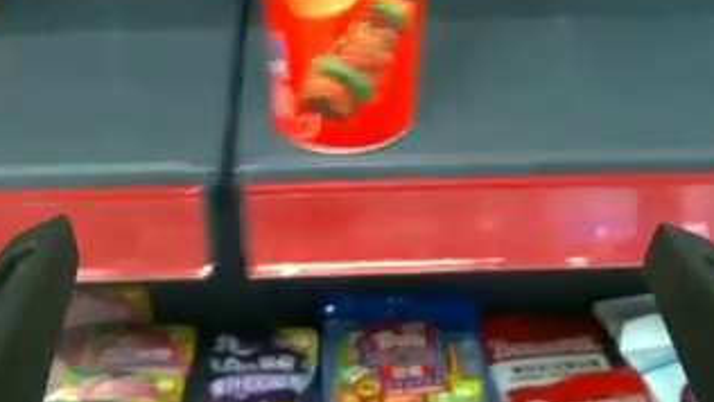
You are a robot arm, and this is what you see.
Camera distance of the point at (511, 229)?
Around 0.323 meters.

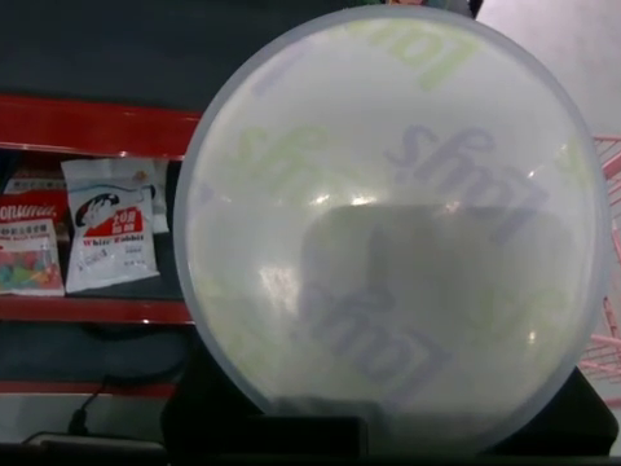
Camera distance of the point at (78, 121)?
Around 0.321 meters.

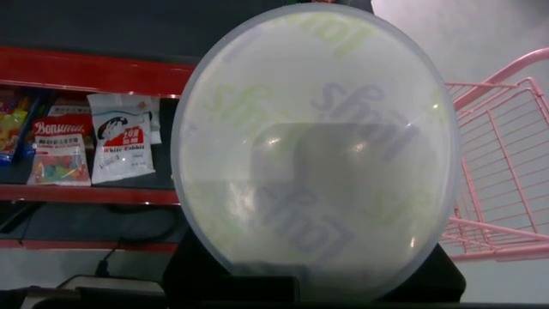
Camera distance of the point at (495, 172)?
Around 1.457 meters.

